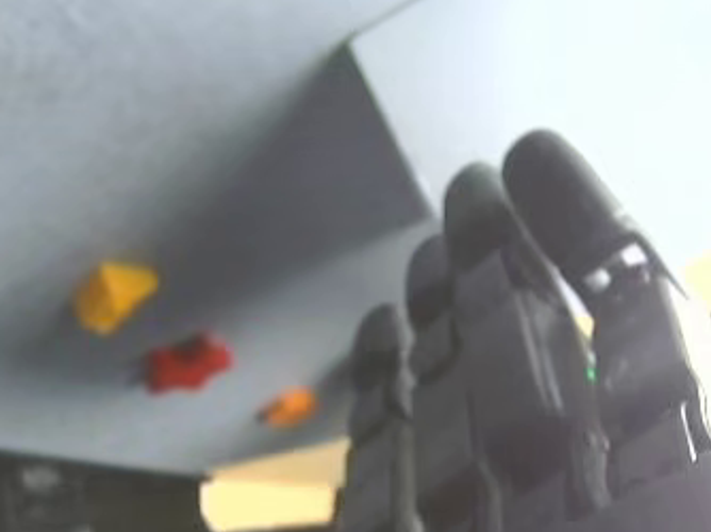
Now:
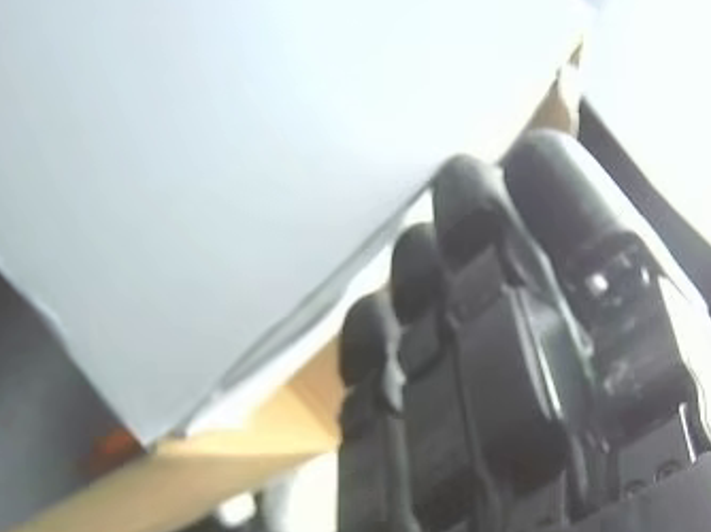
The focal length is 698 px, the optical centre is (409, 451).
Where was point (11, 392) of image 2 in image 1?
[266, 334]
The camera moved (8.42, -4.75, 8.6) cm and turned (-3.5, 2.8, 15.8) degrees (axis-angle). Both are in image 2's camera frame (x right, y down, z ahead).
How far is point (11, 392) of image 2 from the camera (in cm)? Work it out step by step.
In image 1: (266, 334)
Lens distortion: small
Without the rotation = (266, 334) rotated by (3.5, -2.8, -15.8) degrees = (196, 338)
Parallax in x = 196 - 11 = 185 px
Pixels from centre = 196 - 409 = -213 px
Depth = (focal length * move right - pixels from centre * move ahead) / parallax = (698 * 8.42 - (-213) * 8.6) / 185 = (5877.16 - (-1831.8)) / 185 = 7708.96 / 185 = 41.7 cm
